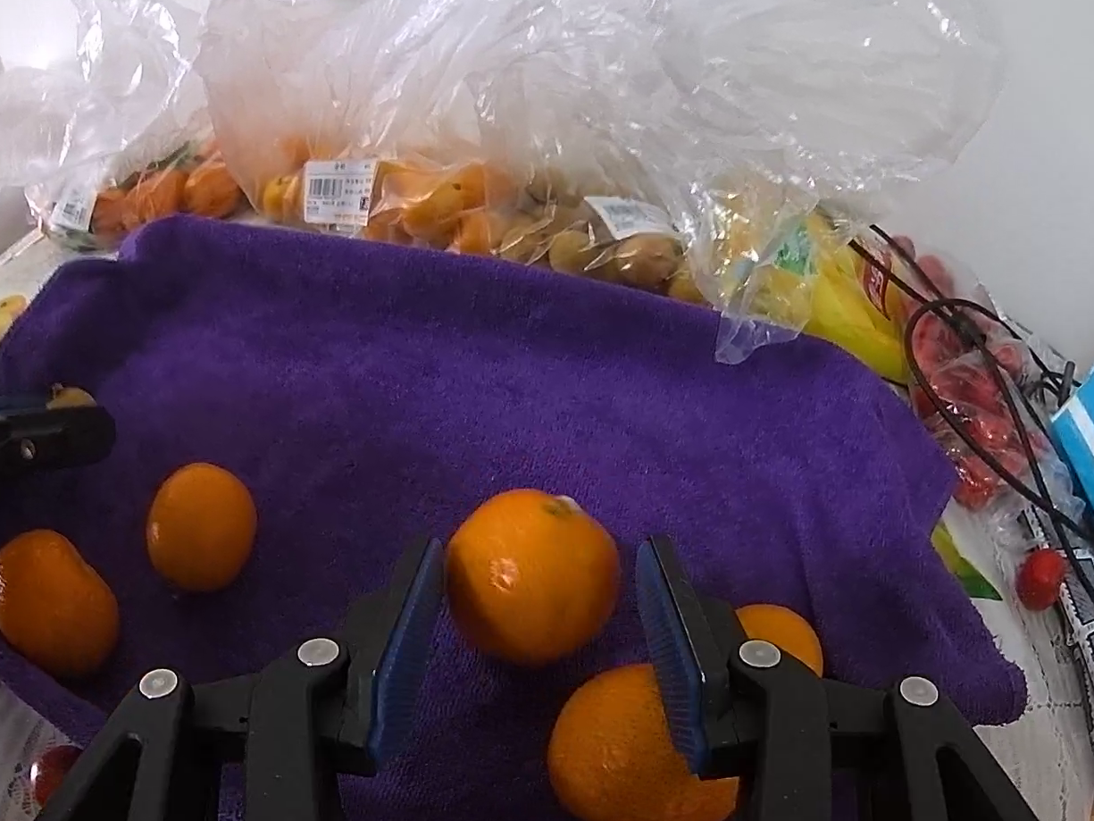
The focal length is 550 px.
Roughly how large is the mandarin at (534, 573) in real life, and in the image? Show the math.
Actual span ≈ 4.0 cm
Edges: (472, 644), (587, 514)
Span in pixels = sqrt((587 - 472)^2 + (644 - 514)^2) = 174 px
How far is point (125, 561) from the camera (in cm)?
13.0
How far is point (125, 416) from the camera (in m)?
0.170
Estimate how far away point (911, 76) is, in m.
0.114
